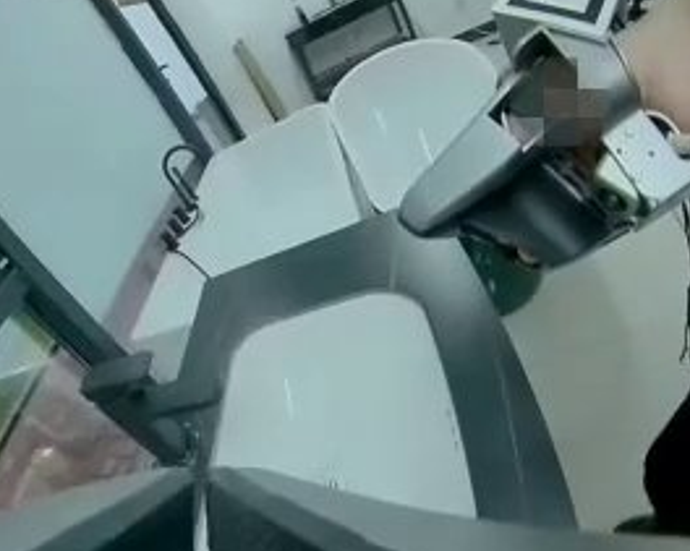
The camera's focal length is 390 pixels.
**what is distance of the surface at 414,9 to the camera**
14 ft

**Can you measure the surface at 317,100 to the surface at 278,322?**
14 ft

**For the log: distance between the surface at 414,9 and the surface at 361,56?**
3 ft

**Which is closer to the camera if you compare the surface at 90,385 and the surface at 278,322?**
The surface at 90,385

**When you look at this photo, can you tell me which of the two, the surface at 265,144 or the surface at 529,66, is positioned farther away from the camera that took it?**
The surface at 265,144

**Give an estimate of the distance between the surface at 529,66 and the surface at 265,144.**
7 ft

**So how far away from us is the surface at 317,100 in this picture?**
15 ft

